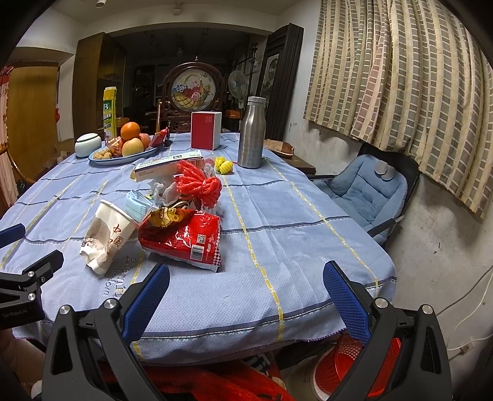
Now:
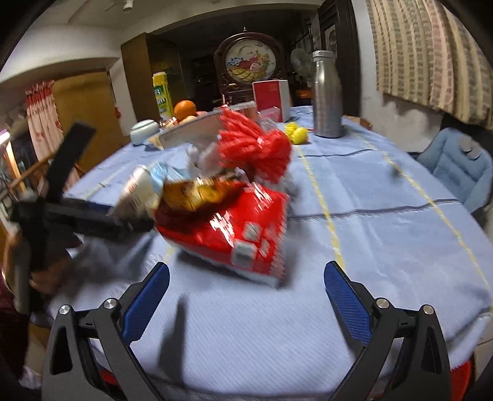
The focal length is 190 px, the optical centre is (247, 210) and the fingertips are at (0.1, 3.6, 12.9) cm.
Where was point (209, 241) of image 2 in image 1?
[176, 245]
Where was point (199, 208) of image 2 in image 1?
[168, 226]
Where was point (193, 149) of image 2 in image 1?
[160, 185]
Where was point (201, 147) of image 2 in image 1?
[165, 184]
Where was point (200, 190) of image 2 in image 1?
[168, 214]
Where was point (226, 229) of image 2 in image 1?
[186, 238]
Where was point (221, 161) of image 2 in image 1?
[178, 194]
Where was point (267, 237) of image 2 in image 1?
[210, 242]
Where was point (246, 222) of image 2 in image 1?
[198, 234]
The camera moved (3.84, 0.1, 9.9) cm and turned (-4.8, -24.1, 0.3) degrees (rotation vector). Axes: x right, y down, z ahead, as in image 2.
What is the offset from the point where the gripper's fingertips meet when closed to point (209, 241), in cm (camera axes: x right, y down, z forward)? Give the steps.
Same point in image 1: (176, 245)
Lens distortion: too large to triangulate
Estimated depth: about 13.6 cm
Right of the camera = (x - centre x) * depth / focal length = (209 - 247) * 13.6 / 190 = -2.7 cm
Down from the camera = (y - centre y) * depth / focal length = (241 - 210) * 13.6 / 190 = 2.2 cm
Offset = (right, down, depth) - fingertips = (-2.7, 2.2, 13.6) - (0.1, 3.6, 12.9) = (-2.8, -1.4, 0.7) cm
Between the fingers? maybe
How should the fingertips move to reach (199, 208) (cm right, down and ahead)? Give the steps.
Same point in image 1: (168, 226)
Lens distortion: too large to triangulate
Estimated depth: about 14.2 cm
Right of the camera = (x - centre x) * depth / focal length = (199 - 247) * 14.2 / 190 = -3.6 cm
Down from the camera = (y - centre y) * depth / focal length = (208 - 210) * 14.2 / 190 = -0.1 cm
Offset = (right, down, depth) - fingertips = (-3.6, -0.1, 14.2) - (0.1, 3.6, 12.9) = (-3.7, -3.7, 1.3) cm
Between the fingers? no
